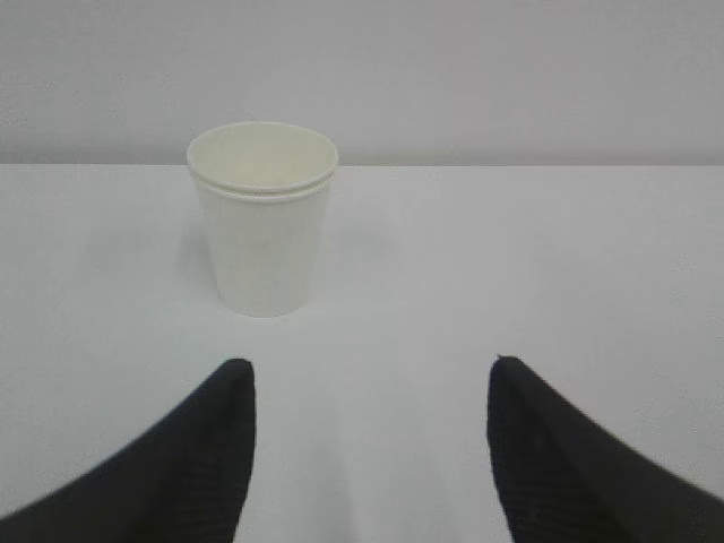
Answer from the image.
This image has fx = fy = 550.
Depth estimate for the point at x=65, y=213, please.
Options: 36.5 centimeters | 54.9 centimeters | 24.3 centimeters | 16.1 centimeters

36.5 centimeters

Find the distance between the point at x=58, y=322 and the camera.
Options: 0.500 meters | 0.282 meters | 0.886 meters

0.282 meters

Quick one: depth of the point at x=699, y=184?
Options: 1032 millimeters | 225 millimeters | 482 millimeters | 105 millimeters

482 millimeters

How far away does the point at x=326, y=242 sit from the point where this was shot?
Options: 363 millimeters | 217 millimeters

363 millimeters

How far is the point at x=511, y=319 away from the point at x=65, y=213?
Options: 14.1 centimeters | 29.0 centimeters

29.0 centimeters

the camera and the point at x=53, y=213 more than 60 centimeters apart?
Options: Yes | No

No

